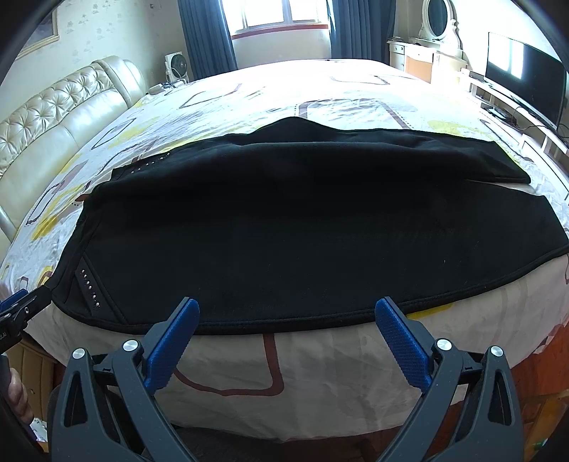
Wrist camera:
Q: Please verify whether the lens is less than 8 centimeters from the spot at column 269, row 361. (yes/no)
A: no
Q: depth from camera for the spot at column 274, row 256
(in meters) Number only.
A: 0.181
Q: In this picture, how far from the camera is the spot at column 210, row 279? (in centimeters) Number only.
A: 17.2
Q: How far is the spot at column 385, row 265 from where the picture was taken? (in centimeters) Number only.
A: 16.4
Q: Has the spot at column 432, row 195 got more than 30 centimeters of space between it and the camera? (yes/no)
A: no
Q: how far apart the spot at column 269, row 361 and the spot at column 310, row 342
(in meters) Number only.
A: 0.031
